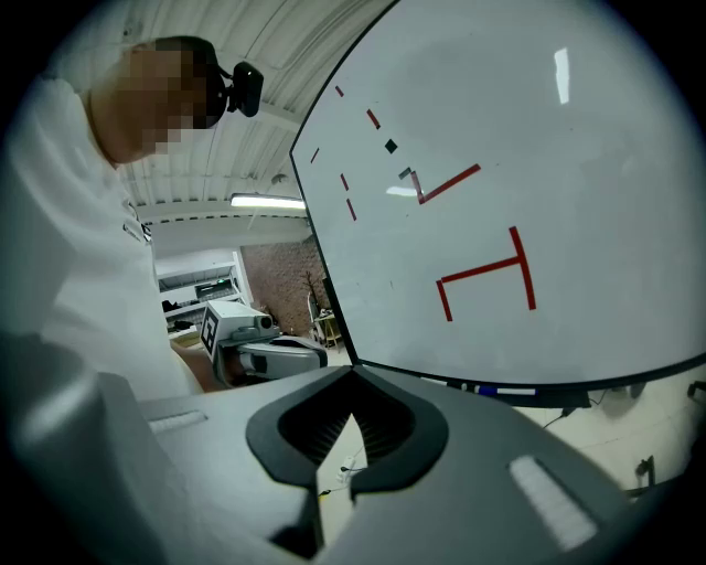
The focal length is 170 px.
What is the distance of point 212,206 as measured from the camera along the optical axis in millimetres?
1652

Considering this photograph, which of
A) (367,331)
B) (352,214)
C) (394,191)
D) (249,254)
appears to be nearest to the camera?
(394,191)

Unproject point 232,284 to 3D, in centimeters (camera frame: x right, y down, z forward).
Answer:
(-163.1, 3.4, 194.1)

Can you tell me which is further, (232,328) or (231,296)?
(231,296)

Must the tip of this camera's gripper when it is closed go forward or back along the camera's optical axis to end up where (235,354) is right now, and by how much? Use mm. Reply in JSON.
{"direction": "forward", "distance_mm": 60}

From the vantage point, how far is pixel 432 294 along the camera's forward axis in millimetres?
298

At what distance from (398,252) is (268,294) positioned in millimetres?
4591

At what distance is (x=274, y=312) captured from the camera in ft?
13.788

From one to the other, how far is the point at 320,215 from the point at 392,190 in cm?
28.0

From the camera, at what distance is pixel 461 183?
0.208 meters

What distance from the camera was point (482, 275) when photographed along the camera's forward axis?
8.75 inches

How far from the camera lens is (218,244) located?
79.59 inches

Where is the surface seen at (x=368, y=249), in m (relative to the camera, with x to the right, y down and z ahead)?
(0.036, -0.076, 0.394)

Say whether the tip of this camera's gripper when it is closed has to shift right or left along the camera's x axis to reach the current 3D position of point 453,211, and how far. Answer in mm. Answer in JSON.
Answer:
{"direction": "right", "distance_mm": 166}

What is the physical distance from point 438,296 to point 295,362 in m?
0.261

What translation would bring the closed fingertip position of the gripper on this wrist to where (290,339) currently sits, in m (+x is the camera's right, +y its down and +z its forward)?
(-0.080, 0.027, 0.108)

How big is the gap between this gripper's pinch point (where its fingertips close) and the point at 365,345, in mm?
426

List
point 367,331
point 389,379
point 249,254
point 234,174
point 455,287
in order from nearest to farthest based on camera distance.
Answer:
1. point 389,379
2. point 455,287
3. point 367,331
4. point 234,174
5. point 249,254

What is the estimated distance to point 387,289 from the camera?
1.249ft

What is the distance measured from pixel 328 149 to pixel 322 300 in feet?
9.286

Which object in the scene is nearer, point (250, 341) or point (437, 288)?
point (250, 341)

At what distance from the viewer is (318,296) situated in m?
3.142

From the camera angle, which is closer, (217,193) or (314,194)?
(314,194)

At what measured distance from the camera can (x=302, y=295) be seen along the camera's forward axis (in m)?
3.403

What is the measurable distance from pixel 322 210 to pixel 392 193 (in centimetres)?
26.3

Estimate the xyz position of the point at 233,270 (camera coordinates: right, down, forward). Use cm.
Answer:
(-151.2, -13.4, 181.9)

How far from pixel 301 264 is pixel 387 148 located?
3.213 meters
